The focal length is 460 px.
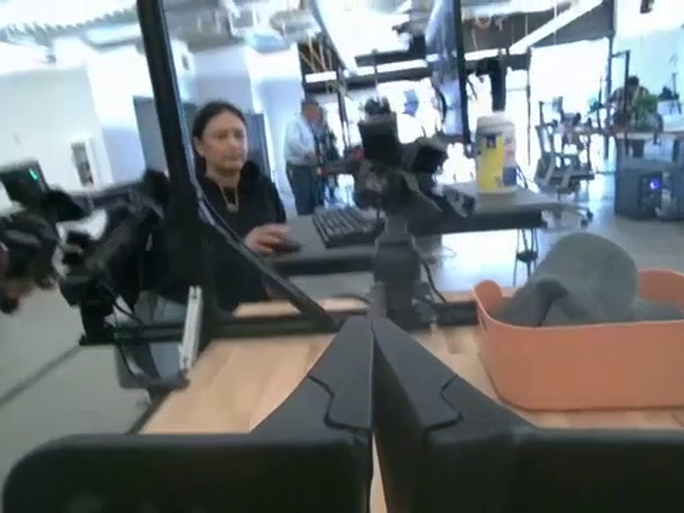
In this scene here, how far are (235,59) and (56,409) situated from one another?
13.093ft

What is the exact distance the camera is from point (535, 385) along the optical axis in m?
0.550

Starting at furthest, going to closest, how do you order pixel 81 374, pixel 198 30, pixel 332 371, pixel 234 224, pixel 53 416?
pixel 198 30
pixel 81 374
pixel 53 416
pixel 234 224
pixel 332 371

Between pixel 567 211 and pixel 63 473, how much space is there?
1.251 m

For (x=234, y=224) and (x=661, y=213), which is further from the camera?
(x=661, y=213)

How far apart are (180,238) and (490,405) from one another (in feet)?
2.685

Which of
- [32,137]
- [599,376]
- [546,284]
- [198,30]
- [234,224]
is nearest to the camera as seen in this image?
[599,376]

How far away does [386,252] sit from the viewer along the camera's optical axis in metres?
0.803

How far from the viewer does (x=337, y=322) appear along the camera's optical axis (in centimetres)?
84.5

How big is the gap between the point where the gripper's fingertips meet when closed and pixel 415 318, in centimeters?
73.2

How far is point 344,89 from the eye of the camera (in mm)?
5000

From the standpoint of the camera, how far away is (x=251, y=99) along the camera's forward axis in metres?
5.081

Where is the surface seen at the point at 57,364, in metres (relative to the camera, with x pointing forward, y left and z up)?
(2.786, 1.765, -0.667)

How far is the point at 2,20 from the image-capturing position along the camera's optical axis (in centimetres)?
406.7

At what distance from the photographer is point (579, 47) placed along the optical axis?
4731 millimetres

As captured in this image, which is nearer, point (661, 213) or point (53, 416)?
point (53, 416)

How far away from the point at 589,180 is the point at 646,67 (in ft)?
3.839

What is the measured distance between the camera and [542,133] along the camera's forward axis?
4.938m

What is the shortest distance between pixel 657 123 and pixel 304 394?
17.992 feet

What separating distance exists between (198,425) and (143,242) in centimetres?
52.4

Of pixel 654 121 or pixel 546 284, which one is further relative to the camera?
pixel 654 121

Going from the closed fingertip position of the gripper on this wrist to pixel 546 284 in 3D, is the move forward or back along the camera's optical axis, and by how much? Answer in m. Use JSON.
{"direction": "forward", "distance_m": 0.495}

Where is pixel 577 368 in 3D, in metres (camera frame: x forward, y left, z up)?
(0.532, -0.268, -0.127)

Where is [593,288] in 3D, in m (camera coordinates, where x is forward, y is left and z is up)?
(0.587, -0.314, -0.040)

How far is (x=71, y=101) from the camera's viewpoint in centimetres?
439.4

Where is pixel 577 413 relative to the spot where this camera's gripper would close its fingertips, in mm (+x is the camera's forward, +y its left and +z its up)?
(448, -275, -169)

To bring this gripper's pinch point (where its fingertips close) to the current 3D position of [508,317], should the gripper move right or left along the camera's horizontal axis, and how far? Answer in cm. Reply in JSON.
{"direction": "right", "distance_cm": 22.1}
